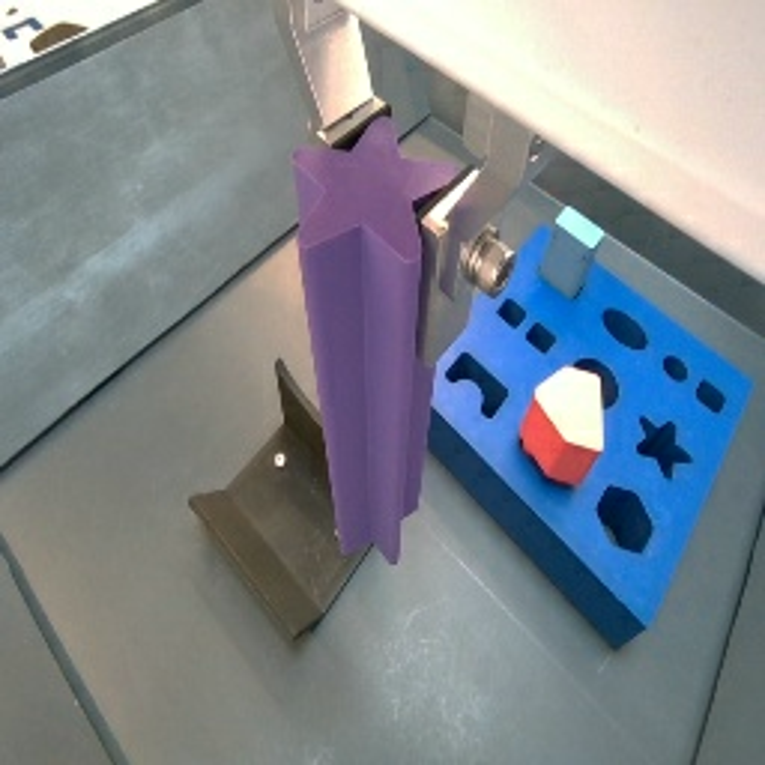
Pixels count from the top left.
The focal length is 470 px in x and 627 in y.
- In a left-to-right mirrored copy of this picture, which half holds the red-orange block at (x=563, y=428): right or left?
- Left
- If the red-orange block at (x=563, y=428) were knocked straight sideways toward the farther of the photo's left and right edges, which edge would it head for, right or left?
- Left
- Placing a thin print of this photo face up on a lightbox and looking down, which side would the blue board at (x=623, y=506) appear on: left or right?
- Right
